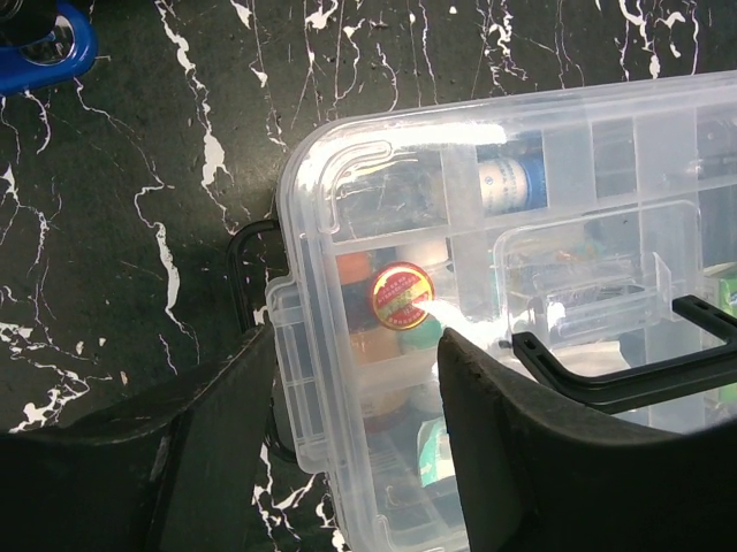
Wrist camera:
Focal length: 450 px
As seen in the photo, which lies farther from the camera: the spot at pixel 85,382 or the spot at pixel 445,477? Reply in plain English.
Of the spot at pixel 85,382 and the spot at pixel 445,477, the one sitting further away is the spot at pixel 85,382.
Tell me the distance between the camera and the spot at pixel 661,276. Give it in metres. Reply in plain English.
The camera is separated from the spot at pixel 661,276 by 0.169 m.
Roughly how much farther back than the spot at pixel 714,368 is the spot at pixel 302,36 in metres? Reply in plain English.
In this image, the spot at pixel 302,36 is behind the spot at pixel 714,368 by roughly 0.123 m.
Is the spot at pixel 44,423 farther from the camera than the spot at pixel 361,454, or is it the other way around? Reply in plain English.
For the spot at pixel 44,423 versus the spot at pixel 361,454, the deeper object is the spot at pixel 44,423.
